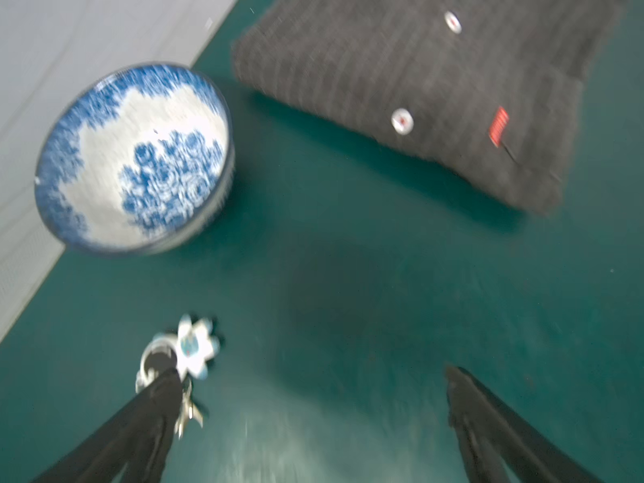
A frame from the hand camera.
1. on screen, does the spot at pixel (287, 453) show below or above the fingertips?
Below.
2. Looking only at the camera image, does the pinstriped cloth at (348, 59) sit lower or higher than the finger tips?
Higher.
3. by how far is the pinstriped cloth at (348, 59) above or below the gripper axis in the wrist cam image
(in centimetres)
up: 10.5
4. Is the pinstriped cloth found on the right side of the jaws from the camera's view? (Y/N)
Y.
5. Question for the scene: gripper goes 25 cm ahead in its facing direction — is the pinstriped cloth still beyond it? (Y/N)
N.
